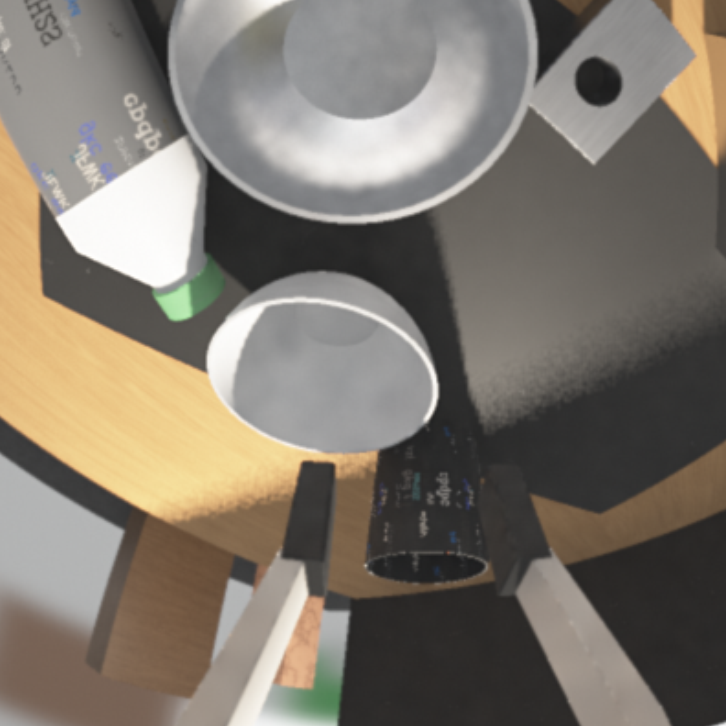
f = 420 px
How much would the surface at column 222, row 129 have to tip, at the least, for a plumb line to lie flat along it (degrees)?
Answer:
12 deg.
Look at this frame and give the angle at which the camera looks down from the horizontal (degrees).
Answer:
44 deg.
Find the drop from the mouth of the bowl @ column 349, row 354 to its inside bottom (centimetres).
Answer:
5.1 cm.
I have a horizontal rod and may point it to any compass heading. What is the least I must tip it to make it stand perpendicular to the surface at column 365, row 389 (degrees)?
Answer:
32 deg.
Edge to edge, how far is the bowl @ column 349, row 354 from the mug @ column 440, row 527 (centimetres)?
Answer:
4.8 cm.
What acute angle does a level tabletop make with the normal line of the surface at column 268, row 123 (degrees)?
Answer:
42 deg.
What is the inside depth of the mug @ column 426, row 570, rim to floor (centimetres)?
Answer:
8.5 cm.
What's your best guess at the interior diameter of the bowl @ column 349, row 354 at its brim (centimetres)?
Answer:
9.5 cm.
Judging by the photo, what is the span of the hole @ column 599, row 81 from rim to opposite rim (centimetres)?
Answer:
1.9 cm.
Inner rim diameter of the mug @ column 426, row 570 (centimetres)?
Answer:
7.3 cm.
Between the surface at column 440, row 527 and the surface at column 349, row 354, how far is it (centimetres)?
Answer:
10.7 cm.
